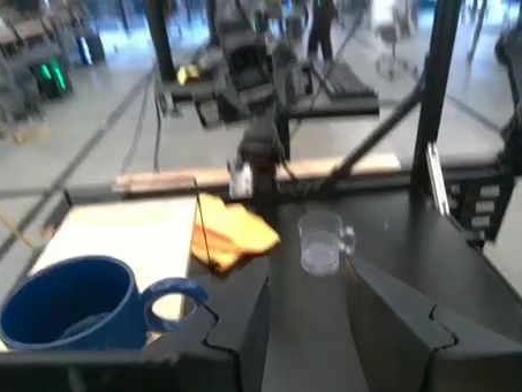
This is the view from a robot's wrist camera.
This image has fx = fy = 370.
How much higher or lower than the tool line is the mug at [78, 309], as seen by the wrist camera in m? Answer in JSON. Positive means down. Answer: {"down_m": 0.16}
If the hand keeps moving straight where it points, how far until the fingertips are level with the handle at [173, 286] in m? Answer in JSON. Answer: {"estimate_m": 0.18}
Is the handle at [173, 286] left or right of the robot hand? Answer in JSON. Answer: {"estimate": "left"}
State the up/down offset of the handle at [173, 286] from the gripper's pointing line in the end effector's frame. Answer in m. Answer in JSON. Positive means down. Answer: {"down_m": 0.12}
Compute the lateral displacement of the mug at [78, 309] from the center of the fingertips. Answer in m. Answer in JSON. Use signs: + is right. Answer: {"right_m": -0.20}
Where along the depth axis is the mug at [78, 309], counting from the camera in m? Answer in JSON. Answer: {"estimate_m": 0.37}
